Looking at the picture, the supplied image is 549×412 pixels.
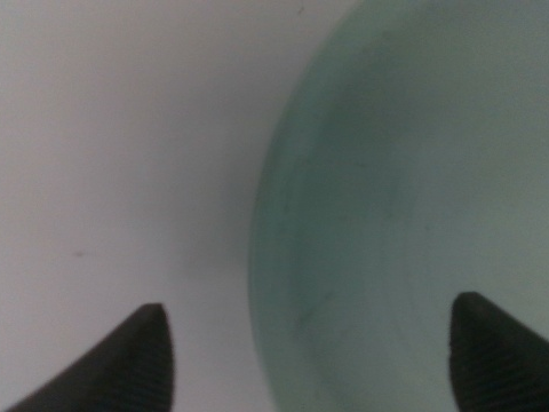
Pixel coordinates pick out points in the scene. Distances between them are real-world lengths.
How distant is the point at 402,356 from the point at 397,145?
0.065 metres

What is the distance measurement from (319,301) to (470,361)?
0.187ft

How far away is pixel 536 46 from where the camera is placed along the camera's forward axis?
16.8 centimetres

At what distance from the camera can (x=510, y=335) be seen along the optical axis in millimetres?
92

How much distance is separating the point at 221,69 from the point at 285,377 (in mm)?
93

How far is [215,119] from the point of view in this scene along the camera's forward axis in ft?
0.499

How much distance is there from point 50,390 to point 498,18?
162 millimetres

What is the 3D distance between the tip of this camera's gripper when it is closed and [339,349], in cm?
4.1

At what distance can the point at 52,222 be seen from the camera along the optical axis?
14.5 cm

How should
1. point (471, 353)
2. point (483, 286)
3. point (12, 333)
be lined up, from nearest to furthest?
point (471, 353)
point (12, 333)
point (483, 286)

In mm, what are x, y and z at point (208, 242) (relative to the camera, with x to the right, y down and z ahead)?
(-19, 10, 152)

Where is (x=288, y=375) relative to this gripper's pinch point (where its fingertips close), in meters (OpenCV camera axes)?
(-0.006, 0.021, 0.036)

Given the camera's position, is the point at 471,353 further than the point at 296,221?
No

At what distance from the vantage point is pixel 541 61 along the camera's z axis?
16.8cm

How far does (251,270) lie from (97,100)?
64mm

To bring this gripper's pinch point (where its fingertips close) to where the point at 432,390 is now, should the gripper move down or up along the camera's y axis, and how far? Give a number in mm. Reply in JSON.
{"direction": "down", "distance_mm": 29}

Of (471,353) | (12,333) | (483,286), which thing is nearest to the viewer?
(471,353)

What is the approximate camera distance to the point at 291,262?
0.502ft

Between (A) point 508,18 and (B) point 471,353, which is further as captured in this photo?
(A) point 508,18

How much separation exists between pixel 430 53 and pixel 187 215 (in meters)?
0.091

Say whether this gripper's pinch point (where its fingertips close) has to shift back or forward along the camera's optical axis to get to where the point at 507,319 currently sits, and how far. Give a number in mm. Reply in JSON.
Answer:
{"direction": "back", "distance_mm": 20}

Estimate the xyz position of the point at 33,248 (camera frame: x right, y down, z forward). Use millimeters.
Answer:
(-65, 12, 145)

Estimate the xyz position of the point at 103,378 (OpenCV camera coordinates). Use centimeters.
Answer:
(-2.8, 2.8, 8.6)

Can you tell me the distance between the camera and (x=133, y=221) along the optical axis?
0.488ft

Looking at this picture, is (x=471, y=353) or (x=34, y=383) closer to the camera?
(x=471, y=353)

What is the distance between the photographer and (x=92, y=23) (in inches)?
5.82

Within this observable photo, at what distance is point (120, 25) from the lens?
149mm
